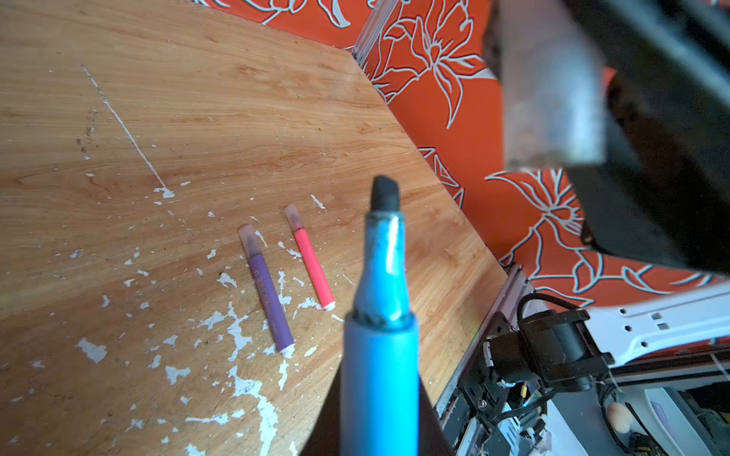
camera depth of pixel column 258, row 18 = 55.5 centimeters.
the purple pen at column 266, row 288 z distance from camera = 26.0 centimeters.
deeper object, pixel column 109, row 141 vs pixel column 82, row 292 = Pixel column 109, row 141.
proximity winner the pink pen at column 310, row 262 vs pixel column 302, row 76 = The pink pen at column 310, row 262.
